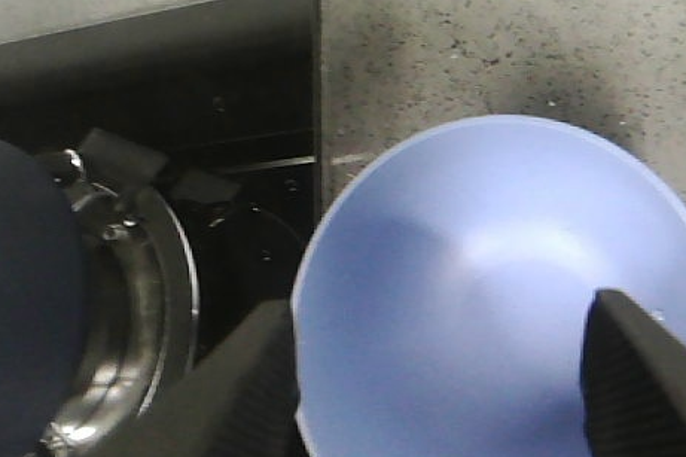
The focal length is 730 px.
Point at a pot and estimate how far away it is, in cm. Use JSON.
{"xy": [8, 313], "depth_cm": 25.7}
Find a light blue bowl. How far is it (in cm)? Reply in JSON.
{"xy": [514, 313], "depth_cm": 30.2}
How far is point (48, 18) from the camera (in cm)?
44.1
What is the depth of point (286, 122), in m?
0.363
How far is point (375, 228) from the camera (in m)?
0.280
